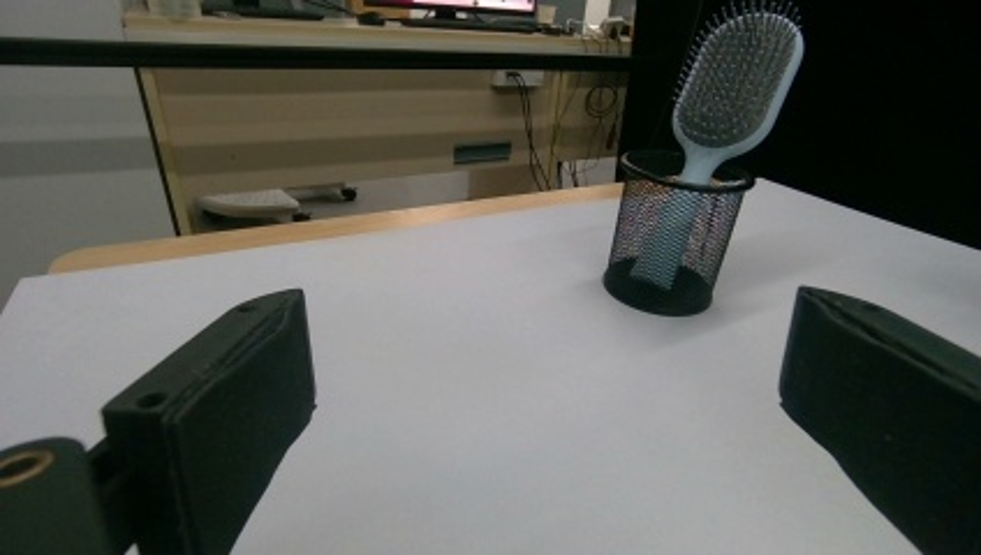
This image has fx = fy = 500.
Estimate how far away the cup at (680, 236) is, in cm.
33.3
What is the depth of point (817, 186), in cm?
104.5
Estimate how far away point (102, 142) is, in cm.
113.4
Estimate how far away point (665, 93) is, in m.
1.473
